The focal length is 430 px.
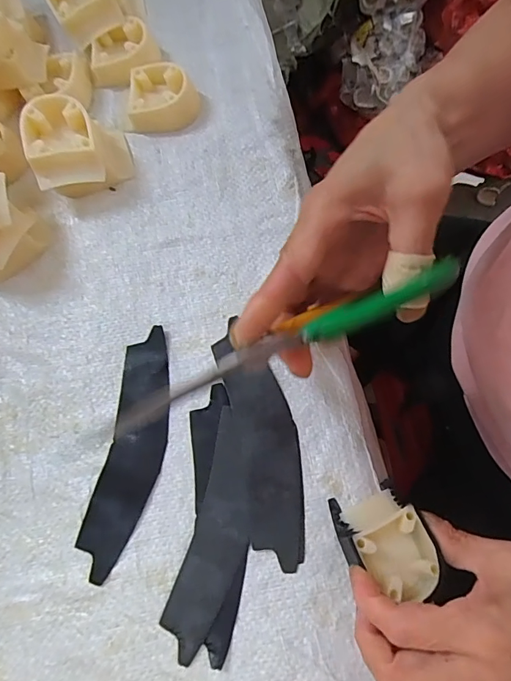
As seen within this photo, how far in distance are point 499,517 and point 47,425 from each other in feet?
1.300

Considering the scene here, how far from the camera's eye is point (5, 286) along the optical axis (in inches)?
13.16

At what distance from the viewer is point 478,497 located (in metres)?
0.399

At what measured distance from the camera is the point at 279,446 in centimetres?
26.7

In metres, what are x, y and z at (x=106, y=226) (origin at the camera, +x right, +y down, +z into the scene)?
(-0.106, -0.083, 0.339)

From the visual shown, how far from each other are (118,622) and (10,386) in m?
0.166

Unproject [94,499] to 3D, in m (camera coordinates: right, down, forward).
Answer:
(-0.096, 0.099, 0.277)

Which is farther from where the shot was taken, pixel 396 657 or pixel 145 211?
pixel 145 211

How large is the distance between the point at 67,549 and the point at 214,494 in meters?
0.093

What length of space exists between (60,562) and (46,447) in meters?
0.071

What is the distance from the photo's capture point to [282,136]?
351 millimetres

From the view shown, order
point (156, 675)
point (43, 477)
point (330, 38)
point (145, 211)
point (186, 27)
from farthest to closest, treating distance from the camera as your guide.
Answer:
point (330, 38), point (186, 27), point (145, 211), point (43, 477), point (156, 675)

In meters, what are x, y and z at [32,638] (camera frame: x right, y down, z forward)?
(-0.125, 0.171, 0.257)

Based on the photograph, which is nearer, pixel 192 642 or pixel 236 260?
pixel 192 642

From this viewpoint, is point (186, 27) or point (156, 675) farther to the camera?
point (186, 27)

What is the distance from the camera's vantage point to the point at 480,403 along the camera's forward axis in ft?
0.980

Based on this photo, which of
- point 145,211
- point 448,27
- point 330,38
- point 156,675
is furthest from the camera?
point 330,38

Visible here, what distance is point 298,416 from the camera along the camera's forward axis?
0.277 m

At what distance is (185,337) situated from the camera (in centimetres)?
30.6

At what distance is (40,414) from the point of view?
0.987 feet

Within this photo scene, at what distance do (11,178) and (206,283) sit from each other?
17.4 cm

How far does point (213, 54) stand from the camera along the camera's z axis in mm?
381

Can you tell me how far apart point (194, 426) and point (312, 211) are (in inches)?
6.34
